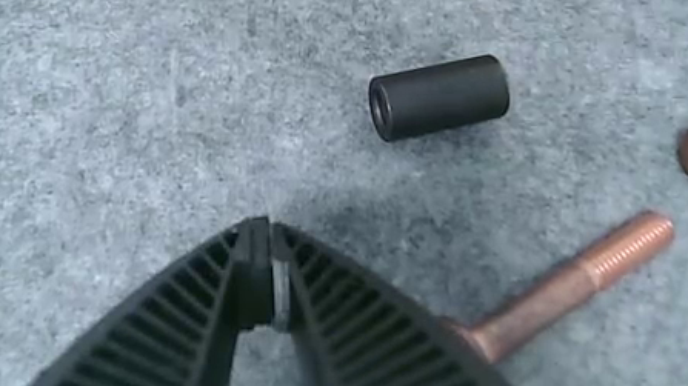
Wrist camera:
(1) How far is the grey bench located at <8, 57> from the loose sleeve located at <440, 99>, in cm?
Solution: Roughly 12.2 centimeters.
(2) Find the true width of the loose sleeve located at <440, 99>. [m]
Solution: Roughly 0.018 meters.
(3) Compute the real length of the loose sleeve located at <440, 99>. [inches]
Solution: Roughly 1.4 inches.
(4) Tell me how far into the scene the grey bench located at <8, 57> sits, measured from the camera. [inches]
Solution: Roughly 7.8 inches.
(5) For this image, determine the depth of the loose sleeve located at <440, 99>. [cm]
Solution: Roughly 18.2 centimeters.
